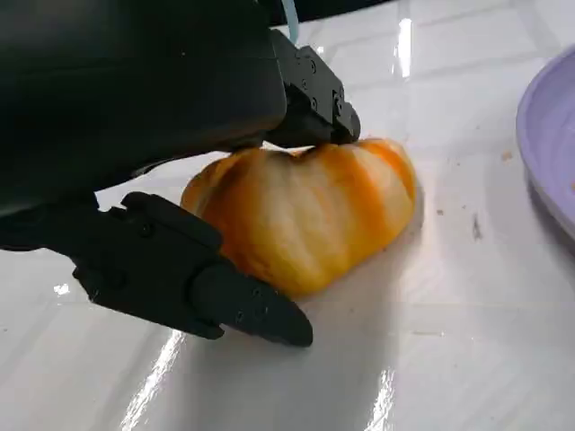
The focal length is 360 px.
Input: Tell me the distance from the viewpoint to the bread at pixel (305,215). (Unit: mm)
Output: The camera is 125 millimetres from the bread at pixel (305,215).
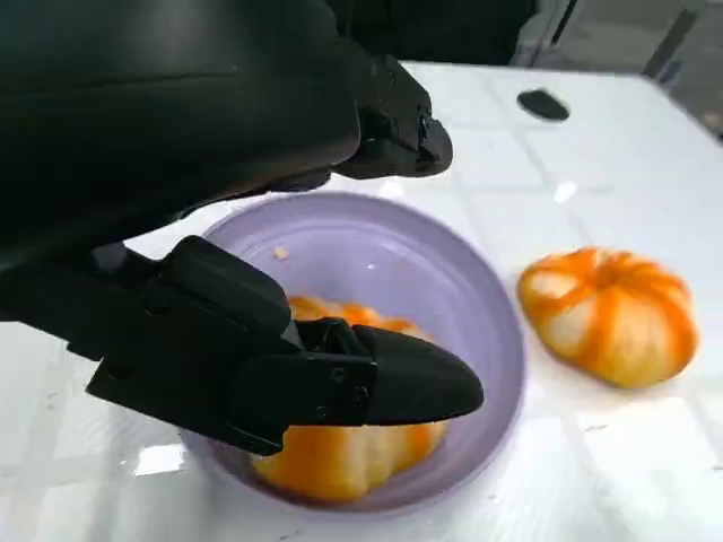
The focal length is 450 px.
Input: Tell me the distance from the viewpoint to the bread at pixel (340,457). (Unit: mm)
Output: The camera is 181 millimetres from the bread at pixel (340,457).
